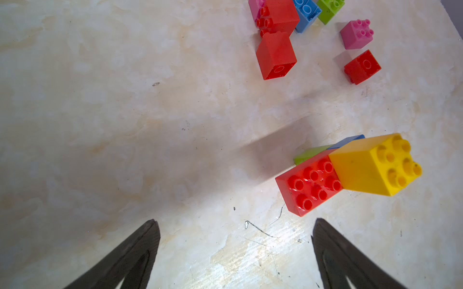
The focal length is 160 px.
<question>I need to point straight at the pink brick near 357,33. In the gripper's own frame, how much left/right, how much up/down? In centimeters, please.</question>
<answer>18.3 to the right, 10.9 up</answer>
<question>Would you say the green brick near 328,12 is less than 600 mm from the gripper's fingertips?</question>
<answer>Yes</answer>
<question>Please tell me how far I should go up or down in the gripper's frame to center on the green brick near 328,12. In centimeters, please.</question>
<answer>13.6 up</answer>
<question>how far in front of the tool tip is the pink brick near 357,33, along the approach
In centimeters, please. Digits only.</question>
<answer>21.5</answer>
